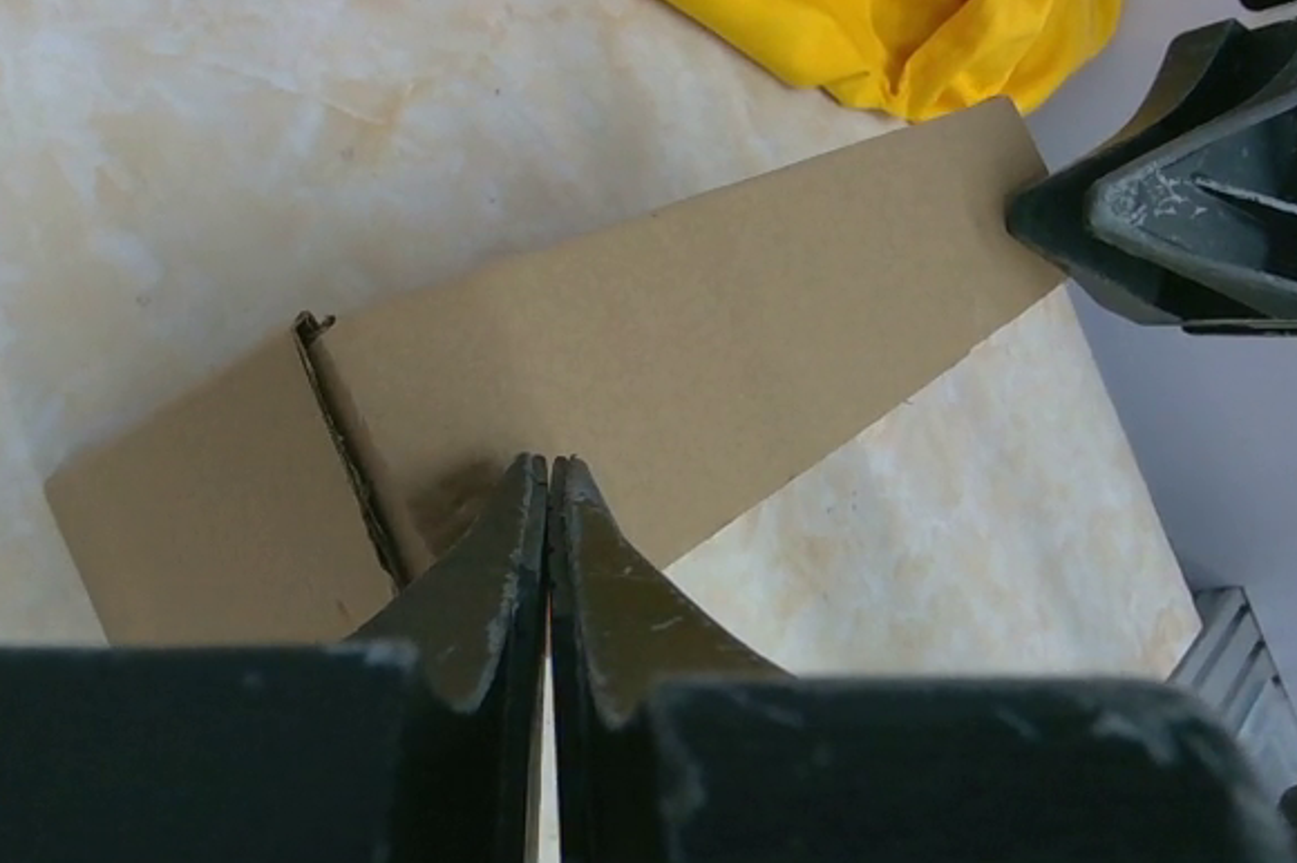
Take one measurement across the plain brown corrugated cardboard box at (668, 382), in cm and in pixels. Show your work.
Physical size ≈ 28.9 cm
Opposite edges: (80, 567), (1044, 265)
Apparent size = √((1044 - 80)² + (567 - 265)²) = 1010 px
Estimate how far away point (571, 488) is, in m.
0.12
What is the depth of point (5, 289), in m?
0.29
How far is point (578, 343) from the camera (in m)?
0.17
